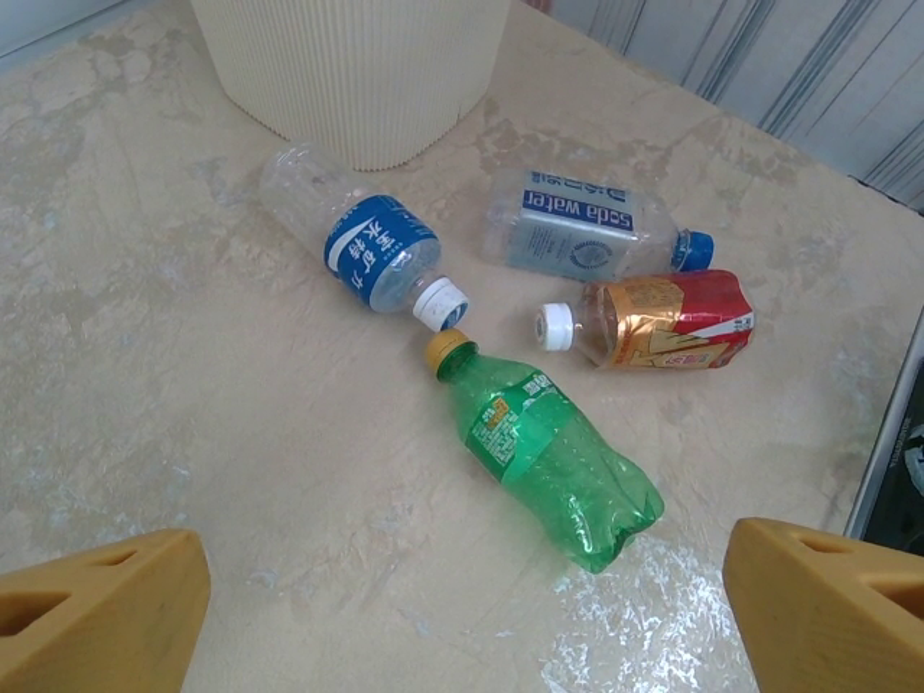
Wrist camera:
Operator: For an arm entering from the left edge of the camera's view, which of the green bottle at pixel 556,448 or the blue-labelled bottle at pixel 361,246 is first in line?
A. the blue-labelled bottle B. the green bottle
Robot: A
Operator: In a NumPy image array indexed as img[row, col] with row 0 at the top, is the row index of the green bottle at pixel 556,448 smaller than that of the red-and-gold bottle at pixel 656,321?
A. yes B. no
Robot: B
Operator: If we cropped this photo down to only its right half, would the red-and-gold bottle at pixel 656,321 still be in it?
A. no B. yes
Robot: B
Operator: Which way do you tap the red-and-gold bottle at pixel 656,321, left or right in this view, to close the gap between it and the blue-labelled bottle at pixel 361,246?
A. right B. left
Robot: B
Operator: In the camera's view, which direction should the gripper travel to get farther from the green bottle at pixel 556,448, left or right?
A. left B. right
Robot: A
